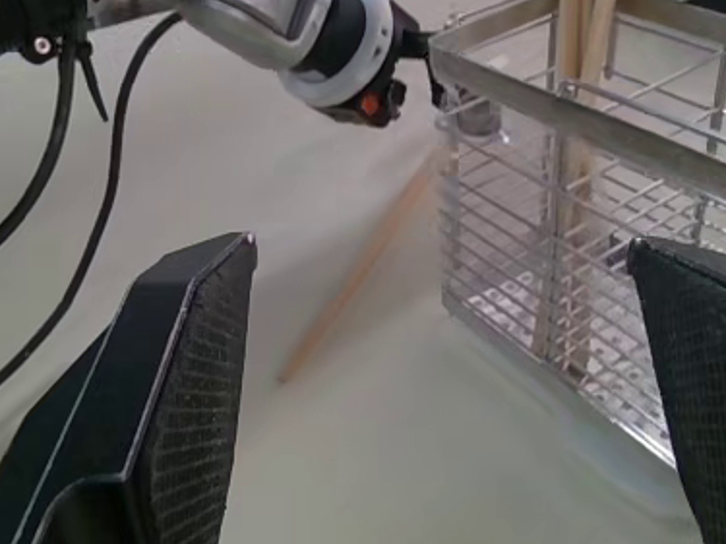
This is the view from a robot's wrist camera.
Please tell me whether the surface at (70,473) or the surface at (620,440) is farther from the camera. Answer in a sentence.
It would be the surface at (620,440).
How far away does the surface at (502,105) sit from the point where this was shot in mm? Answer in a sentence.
It's 271mm away.
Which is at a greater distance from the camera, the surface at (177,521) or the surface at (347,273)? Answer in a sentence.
That would be the surface at (347,273).
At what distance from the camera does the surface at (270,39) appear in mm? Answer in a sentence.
I'd estimate 327mm.
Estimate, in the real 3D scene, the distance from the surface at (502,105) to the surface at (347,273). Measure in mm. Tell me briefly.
About 151mm, straight-line.
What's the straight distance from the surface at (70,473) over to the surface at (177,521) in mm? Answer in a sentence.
It comes to 12mm.
